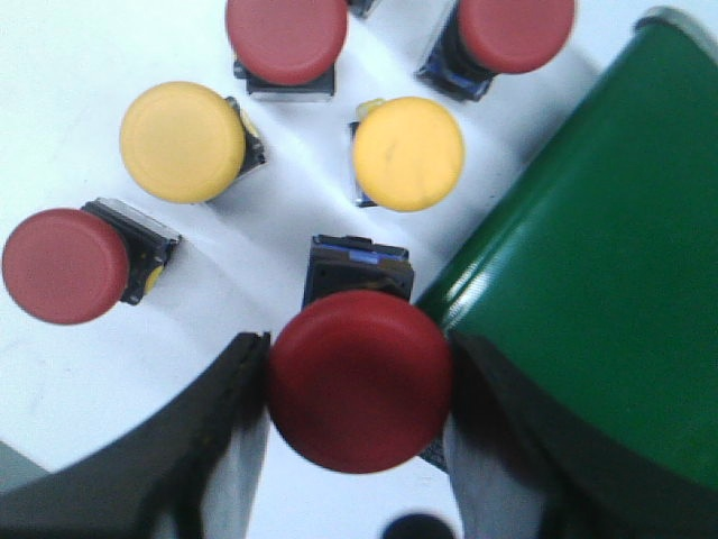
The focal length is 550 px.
Q: Camera distance of the surface at (346,47)? No need to be exact.
A: 25 centimeters
Q: How far is the surface at (367,130) from me, looking through this camera? No need to be exact.
A: 18 centimeters
Q: In this photo, does the surface at (102,53) lie less than 60 centimeters from the point the shot was taken from?
A: Yes
